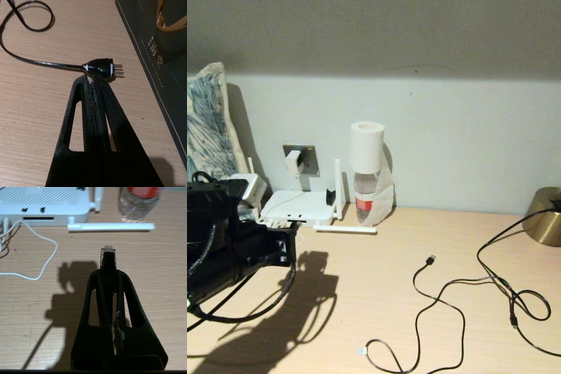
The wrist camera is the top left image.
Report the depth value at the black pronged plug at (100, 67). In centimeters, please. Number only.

32.0

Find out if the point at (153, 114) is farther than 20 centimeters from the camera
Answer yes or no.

Yes

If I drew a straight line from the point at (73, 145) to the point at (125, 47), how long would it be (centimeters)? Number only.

18.8

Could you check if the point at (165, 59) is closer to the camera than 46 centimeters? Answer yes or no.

Yes

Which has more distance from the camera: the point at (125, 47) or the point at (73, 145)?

point at (125, 47)

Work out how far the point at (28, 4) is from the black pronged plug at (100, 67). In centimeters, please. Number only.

16.9

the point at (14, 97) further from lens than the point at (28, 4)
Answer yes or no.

No

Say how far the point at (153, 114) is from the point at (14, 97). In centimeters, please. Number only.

19.1

